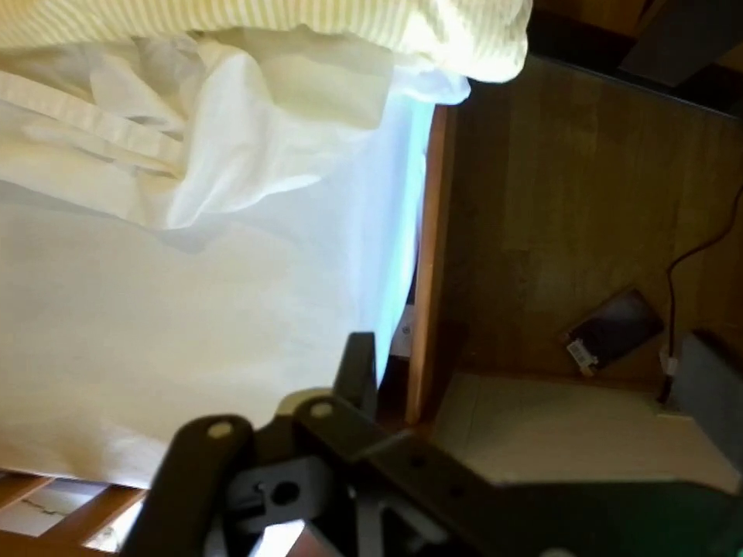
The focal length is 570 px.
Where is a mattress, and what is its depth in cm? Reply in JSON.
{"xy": [198, 286], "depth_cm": 43.7}
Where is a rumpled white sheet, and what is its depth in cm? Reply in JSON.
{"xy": [258, 147], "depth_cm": 40.3}
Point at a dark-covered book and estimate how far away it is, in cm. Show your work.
Pixel: (619, 324)
Opposite edges: (571, 357), (650, 305)
Size in pixels = √((650 − 571)² + (357 − 305)²) = 95 px
Physical size ≈ 19.4 cm
Distance = focal length × physical size / size in pixels = 570 × 19.4 / 95 = 116.4 cm
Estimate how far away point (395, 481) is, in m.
0.087
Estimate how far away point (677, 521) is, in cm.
8.7
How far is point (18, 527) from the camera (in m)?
0.457
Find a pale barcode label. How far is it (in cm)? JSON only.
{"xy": [580, 353], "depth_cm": 121.3}
